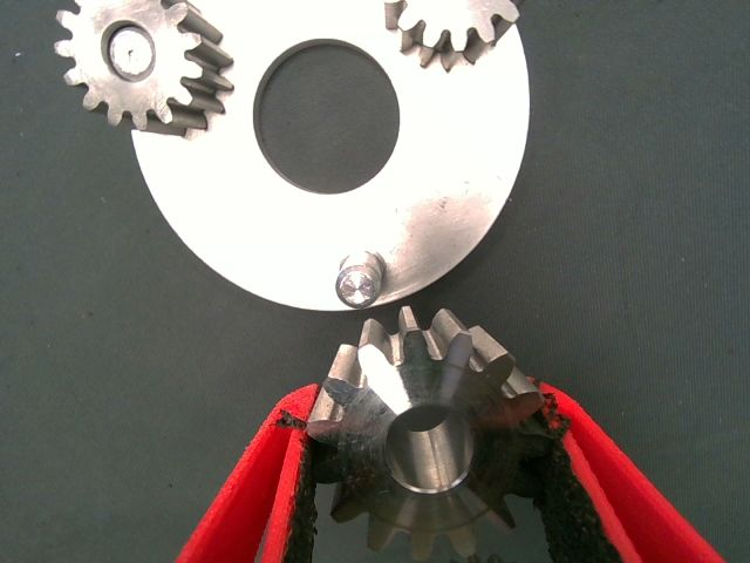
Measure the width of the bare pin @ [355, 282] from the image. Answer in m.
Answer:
0.014 metres
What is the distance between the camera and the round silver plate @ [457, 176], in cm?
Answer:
16.0 centimetres
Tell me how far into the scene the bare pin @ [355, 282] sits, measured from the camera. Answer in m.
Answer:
0.145 metres
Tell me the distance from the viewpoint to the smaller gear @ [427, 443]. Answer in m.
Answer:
0.080 metres
